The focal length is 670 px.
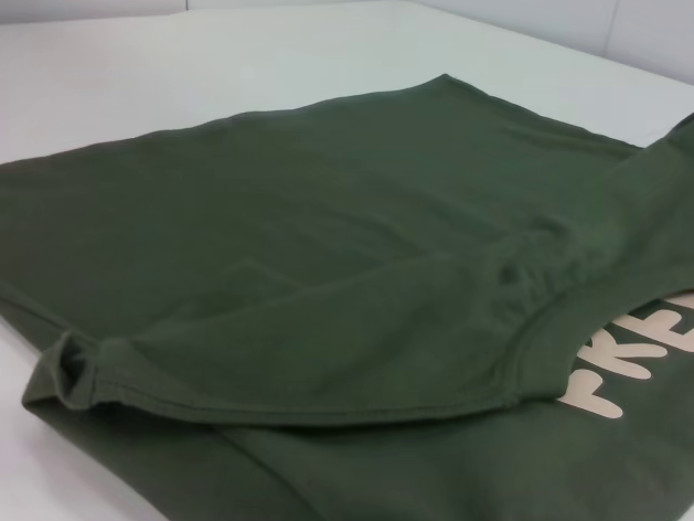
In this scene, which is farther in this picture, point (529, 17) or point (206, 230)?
point (529, 17)

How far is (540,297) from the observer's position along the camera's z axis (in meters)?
0.359

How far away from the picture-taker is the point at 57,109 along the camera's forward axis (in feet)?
1.774

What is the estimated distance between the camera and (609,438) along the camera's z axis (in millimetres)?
273

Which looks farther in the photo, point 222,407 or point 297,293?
point 297,293

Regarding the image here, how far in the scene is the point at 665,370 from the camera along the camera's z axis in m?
0.314

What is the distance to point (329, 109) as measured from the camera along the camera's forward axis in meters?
0.600

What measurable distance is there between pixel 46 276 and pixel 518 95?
52.2cm

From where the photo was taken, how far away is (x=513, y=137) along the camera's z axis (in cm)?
58.1

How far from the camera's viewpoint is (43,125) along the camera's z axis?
51.0 cm

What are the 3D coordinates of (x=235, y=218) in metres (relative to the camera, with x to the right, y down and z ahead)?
(-0.068, -0.026, 0.408)

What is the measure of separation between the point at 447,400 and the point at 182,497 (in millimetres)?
114

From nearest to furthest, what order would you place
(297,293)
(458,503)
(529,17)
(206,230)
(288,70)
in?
(458,503) → (297,293) → (206,230) → (288,70) → (529,17)

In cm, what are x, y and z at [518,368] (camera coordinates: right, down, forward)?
(7.7, 4.9, 30.6)

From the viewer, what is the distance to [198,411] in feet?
0.853

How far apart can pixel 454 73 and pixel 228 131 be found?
323 mm

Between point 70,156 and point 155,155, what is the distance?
56 mm

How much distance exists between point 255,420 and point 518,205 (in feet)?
0.886

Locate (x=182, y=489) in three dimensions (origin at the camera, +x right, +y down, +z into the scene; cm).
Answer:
(-5.7, 7.9, 23.2)

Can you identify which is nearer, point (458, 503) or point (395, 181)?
point (458, 503)

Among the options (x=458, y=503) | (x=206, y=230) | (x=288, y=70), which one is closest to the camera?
(x=458, y=503)

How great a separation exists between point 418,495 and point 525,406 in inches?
2.82

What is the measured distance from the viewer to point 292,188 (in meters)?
0.453
